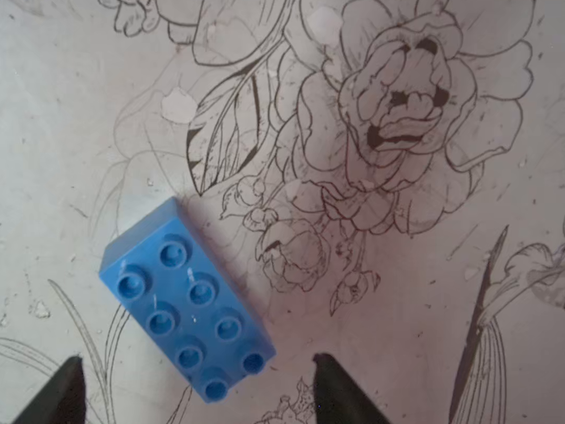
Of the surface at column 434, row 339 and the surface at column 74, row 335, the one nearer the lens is the surface at column 74, row 335.
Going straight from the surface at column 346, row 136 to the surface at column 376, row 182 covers 23 millimeters.
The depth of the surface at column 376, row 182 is 152 millimeters.
